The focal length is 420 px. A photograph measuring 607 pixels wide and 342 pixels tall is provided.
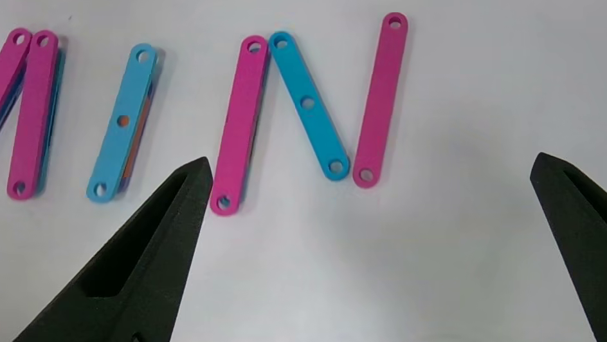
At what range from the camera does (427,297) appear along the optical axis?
0.817ft

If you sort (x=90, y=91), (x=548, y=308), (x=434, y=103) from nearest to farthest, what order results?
(x=548, y=308) < (x=434, y=103) < (x=90, y=91)

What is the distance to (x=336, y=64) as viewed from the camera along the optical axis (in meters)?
0.300

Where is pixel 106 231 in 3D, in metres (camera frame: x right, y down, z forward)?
(-0.135, 0.042, 0.299)

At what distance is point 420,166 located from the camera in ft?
0.888

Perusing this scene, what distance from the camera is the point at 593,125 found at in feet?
0.844

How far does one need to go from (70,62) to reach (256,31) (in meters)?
0.147

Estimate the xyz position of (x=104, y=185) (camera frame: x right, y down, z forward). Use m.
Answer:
(-0.137, 0.011, 0.301)

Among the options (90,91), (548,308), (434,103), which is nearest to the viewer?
(548,308)

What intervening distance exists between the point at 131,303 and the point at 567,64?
0.300 m

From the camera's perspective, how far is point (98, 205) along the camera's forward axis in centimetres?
30.6

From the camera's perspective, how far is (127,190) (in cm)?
30.4

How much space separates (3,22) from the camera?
360mm

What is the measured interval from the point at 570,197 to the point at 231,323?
223mm

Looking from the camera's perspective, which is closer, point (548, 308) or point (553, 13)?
point (548, 308)

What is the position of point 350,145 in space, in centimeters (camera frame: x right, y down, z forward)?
(3.3, -1.7, 28.3)

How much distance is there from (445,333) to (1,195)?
325 mm

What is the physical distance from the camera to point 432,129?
276 mm

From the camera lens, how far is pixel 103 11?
0.346 metres

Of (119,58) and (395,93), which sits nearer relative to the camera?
(395,93)

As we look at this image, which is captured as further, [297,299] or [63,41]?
[63,41]

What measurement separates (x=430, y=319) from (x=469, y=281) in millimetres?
34

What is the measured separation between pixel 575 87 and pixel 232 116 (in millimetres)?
231
